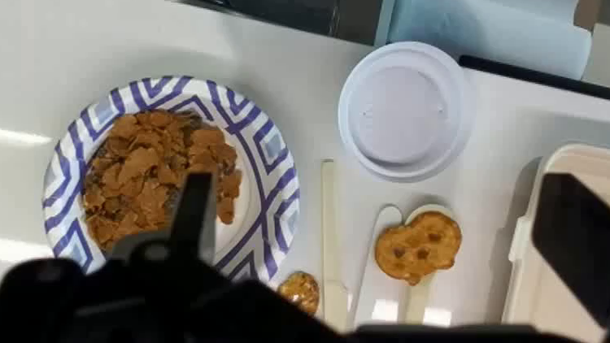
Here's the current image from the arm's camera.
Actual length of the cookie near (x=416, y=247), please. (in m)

0.060

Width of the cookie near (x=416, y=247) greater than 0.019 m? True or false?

true

